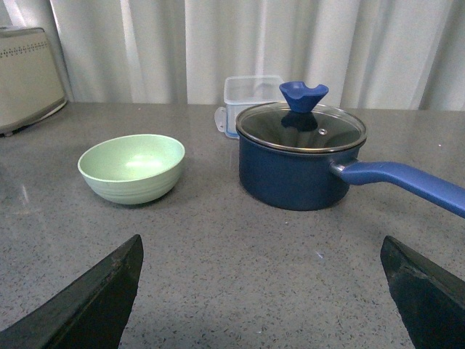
width of the green bowl?
[A] 180 mm
[B] 125 mm
=> [B] 125 mm
farther from camera: the long handle seen at x=447, y=195 or the green bowl?
[A] the long handle
[B] the green bowl
=> [B] the green bowl
